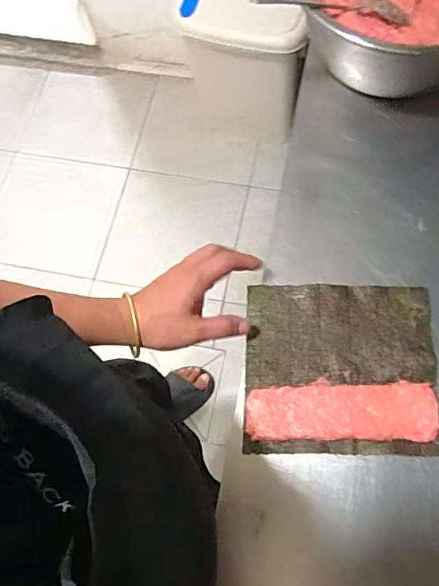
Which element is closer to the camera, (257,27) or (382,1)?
(382,1)

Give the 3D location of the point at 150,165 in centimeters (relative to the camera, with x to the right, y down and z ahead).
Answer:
(-22.5, -42.4, 168.7)

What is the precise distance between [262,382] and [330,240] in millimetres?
190

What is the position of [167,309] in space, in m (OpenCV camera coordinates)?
(-0.050, 0.017, 0.499)

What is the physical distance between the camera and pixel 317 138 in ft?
2.093

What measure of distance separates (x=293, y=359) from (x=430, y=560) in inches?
9.28

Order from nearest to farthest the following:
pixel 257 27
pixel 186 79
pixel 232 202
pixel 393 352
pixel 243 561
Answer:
pixel 243 561
pixel 393 352
pixel 257 27
pixel 232 202
pixel 186 79

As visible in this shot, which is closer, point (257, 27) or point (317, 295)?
point (317, 295)

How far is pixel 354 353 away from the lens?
0.528m

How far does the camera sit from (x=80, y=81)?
68.71 inches

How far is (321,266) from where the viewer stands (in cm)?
57.2

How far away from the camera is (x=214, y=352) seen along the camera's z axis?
1345mm

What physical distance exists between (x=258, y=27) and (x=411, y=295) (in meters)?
0.944

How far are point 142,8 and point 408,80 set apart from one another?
3.932ft

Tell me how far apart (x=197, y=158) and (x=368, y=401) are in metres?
1.300

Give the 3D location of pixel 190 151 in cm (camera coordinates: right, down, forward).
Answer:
(-8.9, -46.5, 165.6)

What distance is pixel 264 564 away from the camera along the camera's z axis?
1.553 ft

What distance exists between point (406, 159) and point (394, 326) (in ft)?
0.732

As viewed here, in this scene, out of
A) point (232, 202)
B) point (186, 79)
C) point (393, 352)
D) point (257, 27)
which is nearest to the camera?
point (393, 352)

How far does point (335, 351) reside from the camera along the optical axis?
0.532 meters

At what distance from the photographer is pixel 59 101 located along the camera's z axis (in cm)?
173.2

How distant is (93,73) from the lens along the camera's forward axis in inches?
68.80

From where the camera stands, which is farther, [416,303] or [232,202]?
[232,202]
